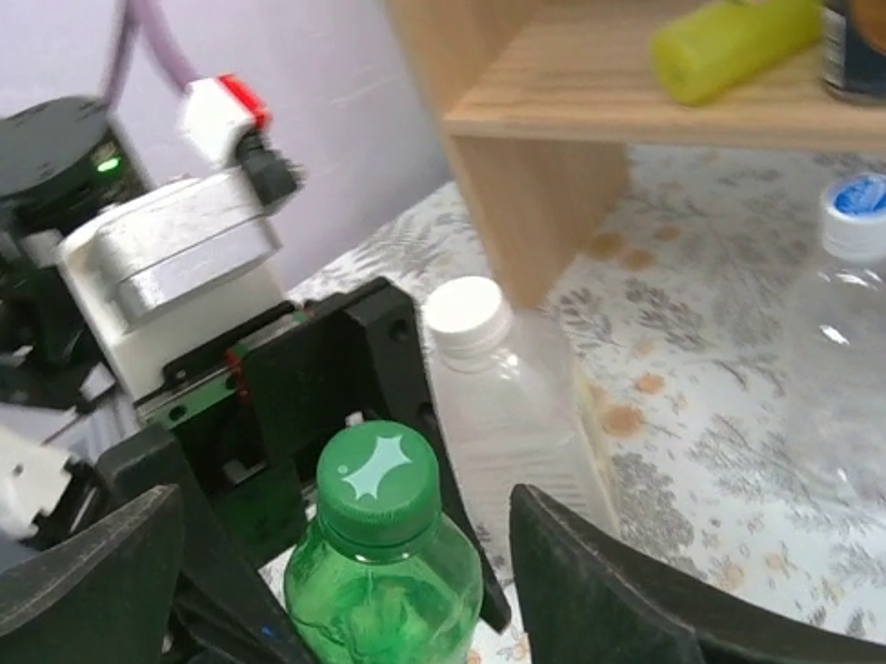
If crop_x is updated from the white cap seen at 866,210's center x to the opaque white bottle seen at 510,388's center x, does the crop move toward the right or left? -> left
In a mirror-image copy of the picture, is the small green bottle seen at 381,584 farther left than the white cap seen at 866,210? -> no
